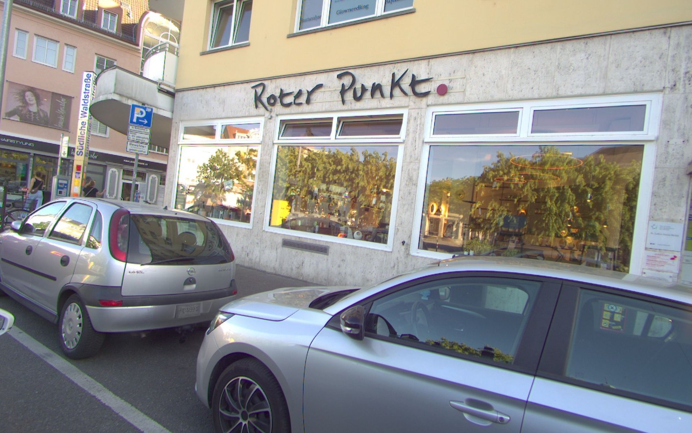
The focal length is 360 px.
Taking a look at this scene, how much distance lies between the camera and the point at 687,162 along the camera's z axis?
15.0ft

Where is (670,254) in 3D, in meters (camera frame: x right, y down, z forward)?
(4.22, 0.36, 4.64)

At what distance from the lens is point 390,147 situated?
6808mm

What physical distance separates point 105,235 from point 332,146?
4.87 m

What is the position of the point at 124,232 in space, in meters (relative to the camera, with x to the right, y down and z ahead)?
(-2.12, 0.06, 3.38)

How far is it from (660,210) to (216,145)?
355 inches

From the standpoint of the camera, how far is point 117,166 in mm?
24161

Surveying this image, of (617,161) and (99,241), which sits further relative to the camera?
(617,161)

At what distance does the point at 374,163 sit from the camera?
12353 millimetres

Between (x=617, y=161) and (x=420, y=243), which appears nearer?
(x=420, y=243)

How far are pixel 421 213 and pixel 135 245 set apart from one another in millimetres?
4549

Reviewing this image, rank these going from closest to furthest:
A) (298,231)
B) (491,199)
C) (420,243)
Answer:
(420,243) < (298,231) < (491,199)

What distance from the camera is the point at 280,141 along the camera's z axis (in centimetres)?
809

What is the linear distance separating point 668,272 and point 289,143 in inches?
269

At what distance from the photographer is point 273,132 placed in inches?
324

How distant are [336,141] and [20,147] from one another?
23.8 metres

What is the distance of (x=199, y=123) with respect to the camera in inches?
381

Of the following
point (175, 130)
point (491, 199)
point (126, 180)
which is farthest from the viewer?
point (126, 180)

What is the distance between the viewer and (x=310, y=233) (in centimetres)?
755

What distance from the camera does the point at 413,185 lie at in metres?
6.44

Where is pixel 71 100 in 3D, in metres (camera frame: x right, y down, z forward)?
(-17.39, -7.62, 22.44)

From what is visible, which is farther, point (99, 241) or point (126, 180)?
point (126, 180)

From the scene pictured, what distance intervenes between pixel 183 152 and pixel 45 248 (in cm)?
717
